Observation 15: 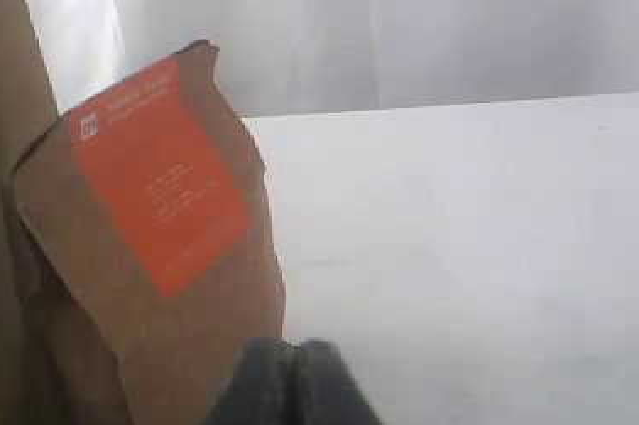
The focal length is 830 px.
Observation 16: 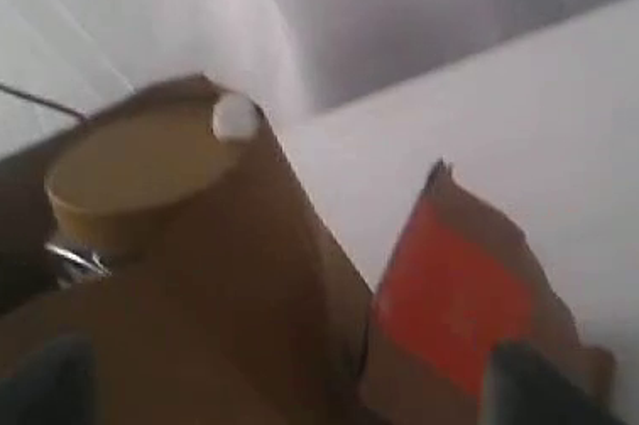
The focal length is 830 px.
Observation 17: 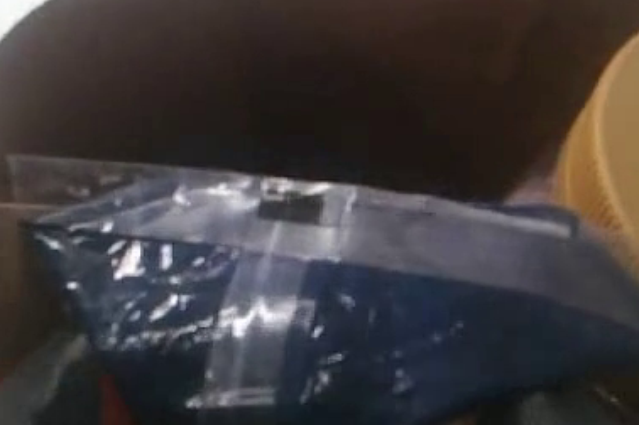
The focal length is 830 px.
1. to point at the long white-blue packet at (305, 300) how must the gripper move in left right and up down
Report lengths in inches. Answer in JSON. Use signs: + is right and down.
{"right_in": 0.0, "down_in": -0.9}
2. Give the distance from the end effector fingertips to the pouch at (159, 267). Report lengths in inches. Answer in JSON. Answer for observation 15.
{"answer_in": 8.7}
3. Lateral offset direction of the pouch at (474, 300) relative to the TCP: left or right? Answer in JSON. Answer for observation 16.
{"answer": "right"}
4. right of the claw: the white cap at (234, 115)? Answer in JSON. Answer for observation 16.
{"answer": false}
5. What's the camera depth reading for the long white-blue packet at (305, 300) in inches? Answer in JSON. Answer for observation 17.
{"answer_in": 4.1}
